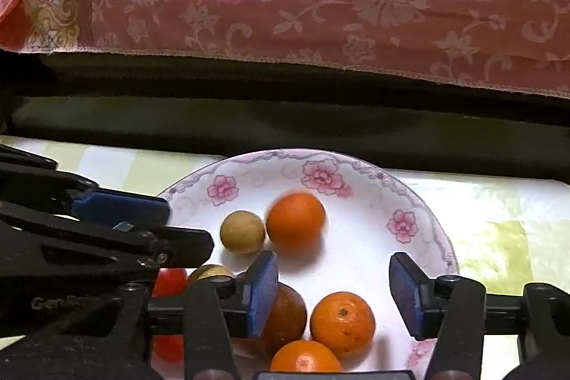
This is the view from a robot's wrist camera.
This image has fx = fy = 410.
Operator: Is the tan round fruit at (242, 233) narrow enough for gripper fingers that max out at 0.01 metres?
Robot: No.
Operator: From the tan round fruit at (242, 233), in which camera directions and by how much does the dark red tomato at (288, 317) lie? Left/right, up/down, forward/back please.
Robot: Right by 0.030 metres; down by 0.028 metres; back by 0.051 metres.
